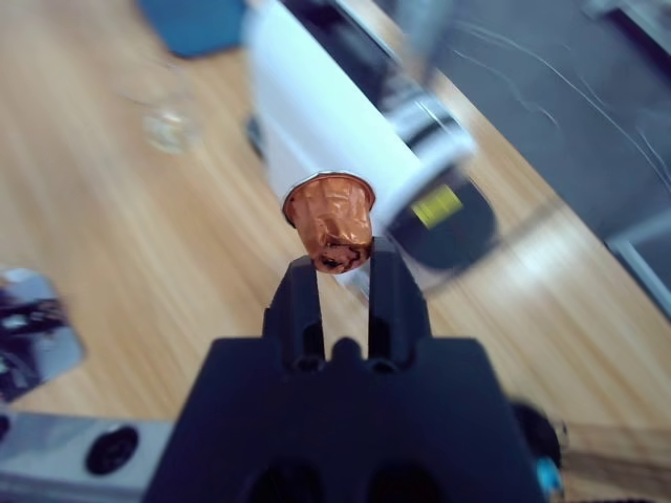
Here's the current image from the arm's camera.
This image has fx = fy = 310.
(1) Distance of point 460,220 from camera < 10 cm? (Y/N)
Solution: N
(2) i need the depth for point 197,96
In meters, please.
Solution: 0.46 m
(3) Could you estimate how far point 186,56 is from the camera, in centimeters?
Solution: 48 cm
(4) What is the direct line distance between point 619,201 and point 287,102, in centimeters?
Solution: 216 cm
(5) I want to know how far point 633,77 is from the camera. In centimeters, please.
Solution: 226 cm
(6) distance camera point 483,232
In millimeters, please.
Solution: 267 mm
